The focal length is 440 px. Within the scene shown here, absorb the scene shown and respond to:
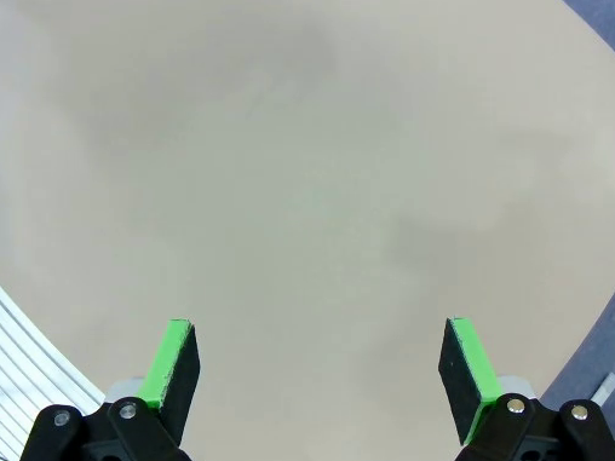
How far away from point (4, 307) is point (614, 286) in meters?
0.76

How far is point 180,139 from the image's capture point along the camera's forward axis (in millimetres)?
369

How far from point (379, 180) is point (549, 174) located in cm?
16.6

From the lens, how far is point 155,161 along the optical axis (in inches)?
14.57

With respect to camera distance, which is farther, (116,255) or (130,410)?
(116,255)

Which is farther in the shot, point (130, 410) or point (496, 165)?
point (496, 165)

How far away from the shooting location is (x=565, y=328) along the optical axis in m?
0.37

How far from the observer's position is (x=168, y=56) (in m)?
0.37

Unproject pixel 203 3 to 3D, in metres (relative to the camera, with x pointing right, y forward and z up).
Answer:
(-0.097, 0.366, 0.213)

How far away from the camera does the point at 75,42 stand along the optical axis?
1.209ft

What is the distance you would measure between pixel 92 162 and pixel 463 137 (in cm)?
33.8

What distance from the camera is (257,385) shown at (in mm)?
374

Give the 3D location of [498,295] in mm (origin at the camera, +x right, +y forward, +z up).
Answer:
(173, 371, -60)

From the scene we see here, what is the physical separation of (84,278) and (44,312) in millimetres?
63

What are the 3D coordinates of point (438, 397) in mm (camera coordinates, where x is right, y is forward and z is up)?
(121, 374, -155)

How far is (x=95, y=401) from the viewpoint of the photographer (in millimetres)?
515

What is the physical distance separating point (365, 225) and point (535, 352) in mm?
210

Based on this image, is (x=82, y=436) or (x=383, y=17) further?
(x=383, y=17)

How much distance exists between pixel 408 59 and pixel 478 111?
0.259ft

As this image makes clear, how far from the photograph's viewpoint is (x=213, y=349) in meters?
0.37

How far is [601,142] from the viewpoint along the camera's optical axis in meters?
0.37
